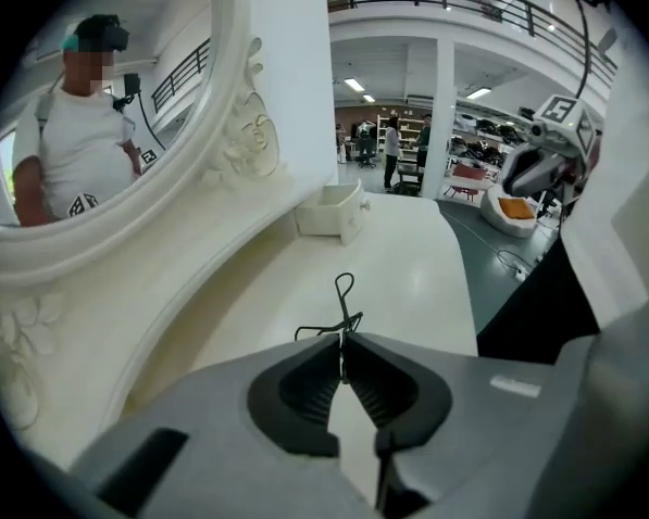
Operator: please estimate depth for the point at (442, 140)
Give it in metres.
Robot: I'd say 1.667 metres.
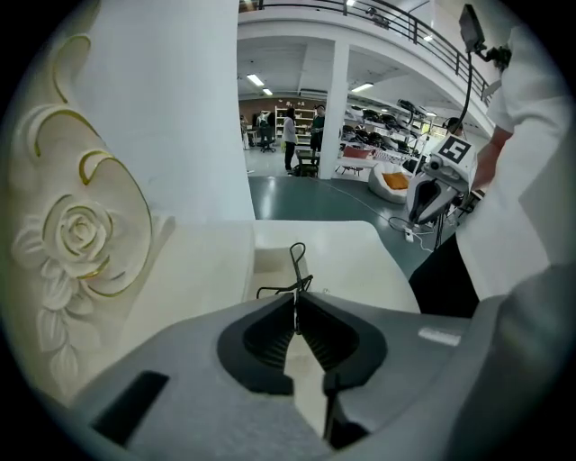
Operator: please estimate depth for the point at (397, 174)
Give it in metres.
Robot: I'd say 2.055 metres.
